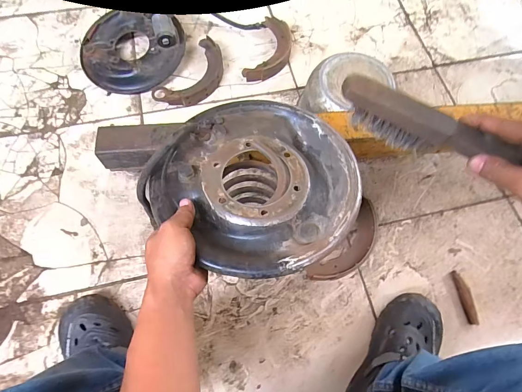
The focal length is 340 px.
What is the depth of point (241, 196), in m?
0.421
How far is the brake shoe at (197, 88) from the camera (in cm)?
88.8
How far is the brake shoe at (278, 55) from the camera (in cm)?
92.5
